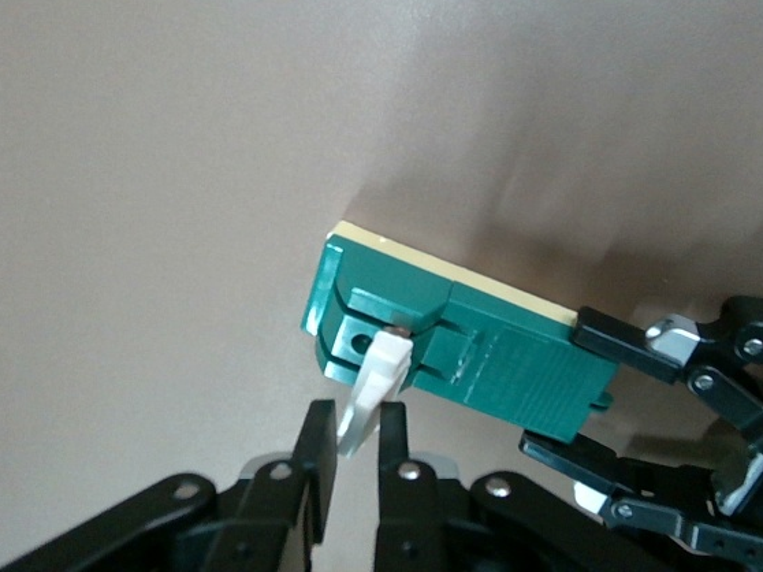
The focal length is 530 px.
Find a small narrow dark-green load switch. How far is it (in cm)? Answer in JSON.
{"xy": [492, 349], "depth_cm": 19.4}
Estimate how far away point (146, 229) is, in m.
0.243
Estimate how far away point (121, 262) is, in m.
0.253
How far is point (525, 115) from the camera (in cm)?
19.3
